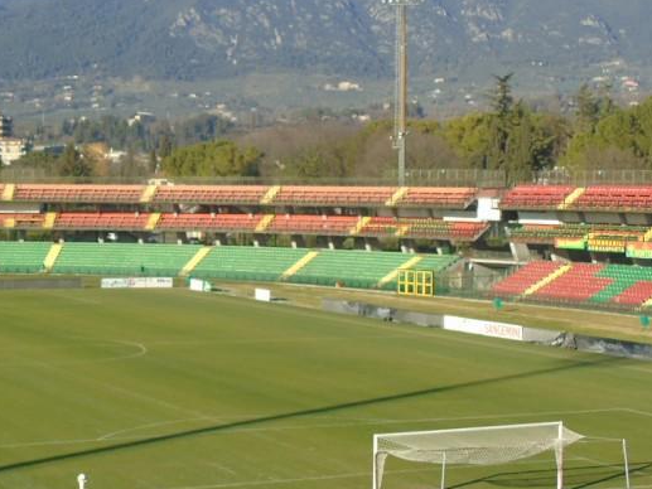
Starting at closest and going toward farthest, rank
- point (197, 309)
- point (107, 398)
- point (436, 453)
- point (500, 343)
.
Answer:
point (436, 453), point (107, 398), point (500, 343), point (197, 309)

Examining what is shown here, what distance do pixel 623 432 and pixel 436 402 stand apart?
6526 millimetres

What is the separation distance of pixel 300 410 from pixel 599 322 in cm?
3129

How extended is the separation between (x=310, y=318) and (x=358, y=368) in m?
18.3

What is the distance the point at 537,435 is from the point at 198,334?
31.9m

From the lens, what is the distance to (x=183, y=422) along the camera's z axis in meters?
40.0

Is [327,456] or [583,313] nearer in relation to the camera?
[327,456]

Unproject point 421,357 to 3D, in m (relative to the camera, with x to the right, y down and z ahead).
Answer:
(3.76, 4.48, 56.51)

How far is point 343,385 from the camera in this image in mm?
48193

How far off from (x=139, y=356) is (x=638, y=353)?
19.6 m

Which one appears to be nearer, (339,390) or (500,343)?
(339,390)

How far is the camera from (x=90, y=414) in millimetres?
40940

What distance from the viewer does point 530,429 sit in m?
32.4

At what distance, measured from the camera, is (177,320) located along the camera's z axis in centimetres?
6740

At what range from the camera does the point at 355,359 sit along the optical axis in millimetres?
54979

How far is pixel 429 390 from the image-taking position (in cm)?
4764

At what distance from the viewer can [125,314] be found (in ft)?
229

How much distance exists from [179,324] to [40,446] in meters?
30.1

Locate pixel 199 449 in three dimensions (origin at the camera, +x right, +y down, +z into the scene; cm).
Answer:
(-326, 530, 3609)

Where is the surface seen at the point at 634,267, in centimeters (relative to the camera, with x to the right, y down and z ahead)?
(1671, 124, 7858)

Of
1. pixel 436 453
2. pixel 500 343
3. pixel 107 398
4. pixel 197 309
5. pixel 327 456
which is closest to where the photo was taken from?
pixel 436 453

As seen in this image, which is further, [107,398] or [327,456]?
[107,398]

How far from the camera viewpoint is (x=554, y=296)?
7845 cm
